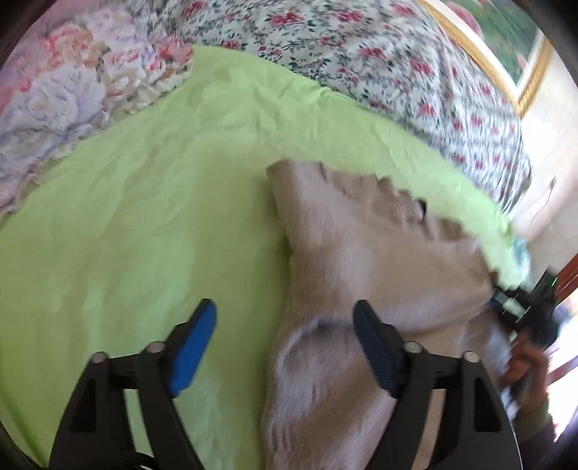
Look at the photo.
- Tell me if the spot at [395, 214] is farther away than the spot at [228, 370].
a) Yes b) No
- a)
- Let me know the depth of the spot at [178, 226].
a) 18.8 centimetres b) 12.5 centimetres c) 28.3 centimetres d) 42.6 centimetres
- a)
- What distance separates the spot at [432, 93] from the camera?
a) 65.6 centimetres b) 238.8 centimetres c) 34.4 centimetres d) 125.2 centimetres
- c)
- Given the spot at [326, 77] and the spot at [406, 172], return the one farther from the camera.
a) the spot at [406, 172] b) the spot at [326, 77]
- a)
